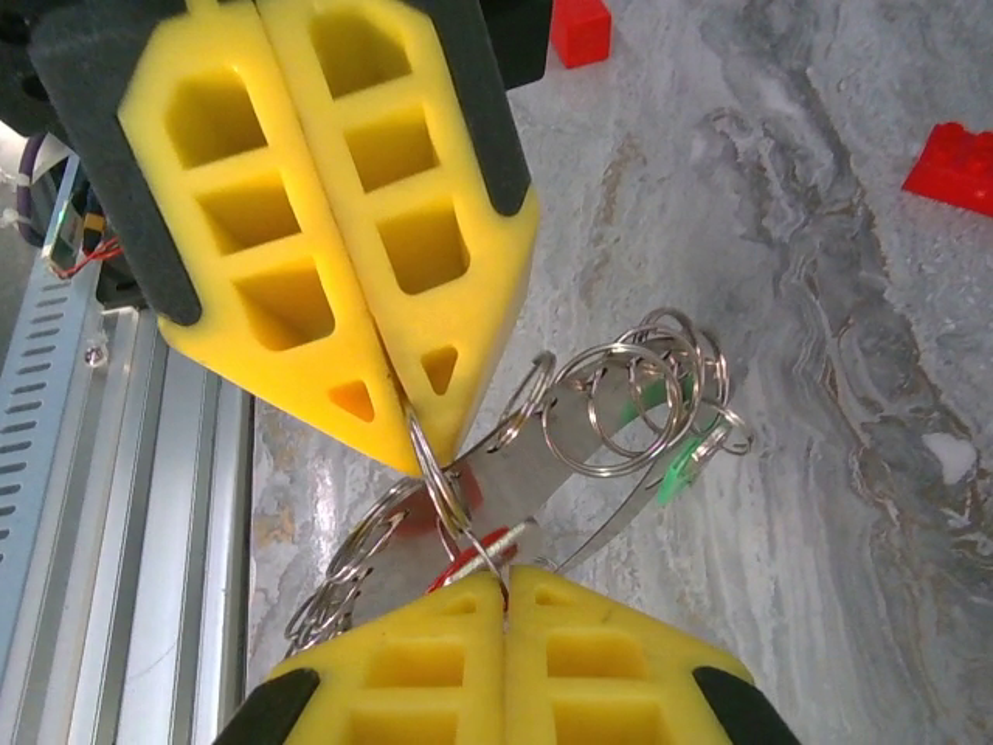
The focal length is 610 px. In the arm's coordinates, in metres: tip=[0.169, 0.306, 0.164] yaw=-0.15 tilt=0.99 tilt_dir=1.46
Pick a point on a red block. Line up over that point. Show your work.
Red block: at (953, 171)
Going straight down, the gripper lands at: (532, 683)
Gap right in the image ~ 0.215 m
Gap up in the image ~ 0.217 m
Image right, in the arm's axes = (cos(yaw), sin(yaw)) = (cos(-0.15), sin(-0.15)) = (0.989, -0.149)
Image up, in the arm's axes = (-sin(yaw), cos(yaw)) = (0.149, 0.989)
Move = gap right * image right + gap up * image up = 0.215 * (0.989, -0.149) + 0.217 * (0.149, 0.989) = (0.245, 0.183) m
New position = tip + move = (0.169, 0.306) + (0.245, 0.183) = (0.414, 0.489) m
Length of the move = sqrt(0.245**2 + 0.183**2) = 0.306 m
Lined up before moving (within 0.02 m)? 0.306 >= 0.02, so no
